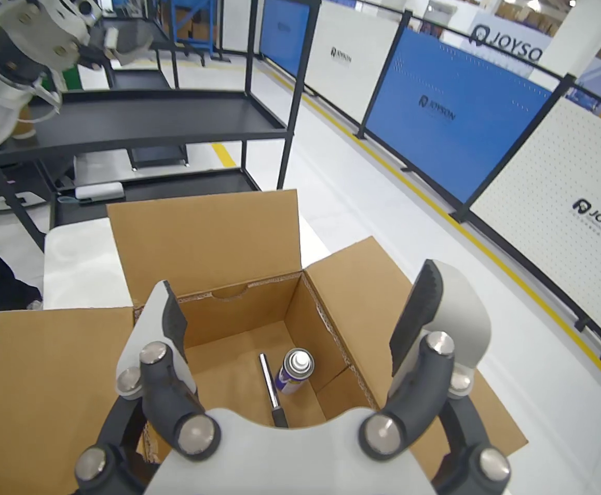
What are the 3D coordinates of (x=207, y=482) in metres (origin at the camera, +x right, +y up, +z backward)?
(-0.019, -0.047, -0.047)

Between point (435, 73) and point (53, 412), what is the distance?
8.825ft

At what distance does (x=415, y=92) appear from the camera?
6.994 ft

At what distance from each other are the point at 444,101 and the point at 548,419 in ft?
7.22

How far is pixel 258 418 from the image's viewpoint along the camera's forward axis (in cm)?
36.8

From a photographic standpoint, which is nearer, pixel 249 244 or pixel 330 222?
pixel 249 244

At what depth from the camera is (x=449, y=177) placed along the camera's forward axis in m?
2.08

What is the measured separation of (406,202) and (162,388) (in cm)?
215.3

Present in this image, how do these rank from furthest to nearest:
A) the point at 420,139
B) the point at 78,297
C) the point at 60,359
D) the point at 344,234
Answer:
the point at 420,139 > the point at 344,234 > the point at 78,297 > the point at 60,359

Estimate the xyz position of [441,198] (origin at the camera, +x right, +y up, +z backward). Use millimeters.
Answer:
(1238, 414, -2178)

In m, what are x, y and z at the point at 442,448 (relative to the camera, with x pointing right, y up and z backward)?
(0.144, -0.206, -0.239)

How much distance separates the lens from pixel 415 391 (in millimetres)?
65

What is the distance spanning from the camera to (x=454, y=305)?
0.08 meters

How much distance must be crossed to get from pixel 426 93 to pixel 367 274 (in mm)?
2379

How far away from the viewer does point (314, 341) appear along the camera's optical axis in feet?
1.26

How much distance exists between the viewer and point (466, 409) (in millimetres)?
72

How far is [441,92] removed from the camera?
77.26 inches

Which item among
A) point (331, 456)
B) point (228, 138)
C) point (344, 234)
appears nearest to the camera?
point (331, 456)

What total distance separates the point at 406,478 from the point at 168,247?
1.002 feet

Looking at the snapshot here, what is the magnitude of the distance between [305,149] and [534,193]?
1.77 metres

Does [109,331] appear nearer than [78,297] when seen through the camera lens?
Yes

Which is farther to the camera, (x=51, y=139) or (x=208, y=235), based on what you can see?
(x=51, y=139)

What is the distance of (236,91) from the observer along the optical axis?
0.91 m
